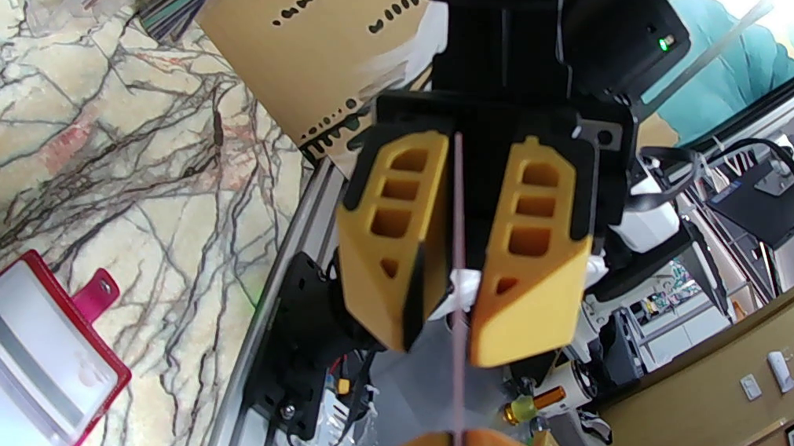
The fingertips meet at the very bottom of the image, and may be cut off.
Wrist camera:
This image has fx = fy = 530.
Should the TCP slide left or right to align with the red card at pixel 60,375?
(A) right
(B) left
B
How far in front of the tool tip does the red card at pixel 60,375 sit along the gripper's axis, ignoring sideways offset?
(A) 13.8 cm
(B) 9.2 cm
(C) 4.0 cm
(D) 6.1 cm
B
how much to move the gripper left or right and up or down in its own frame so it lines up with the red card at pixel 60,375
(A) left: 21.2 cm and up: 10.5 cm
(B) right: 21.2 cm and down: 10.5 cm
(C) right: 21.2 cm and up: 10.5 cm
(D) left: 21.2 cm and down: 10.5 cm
D
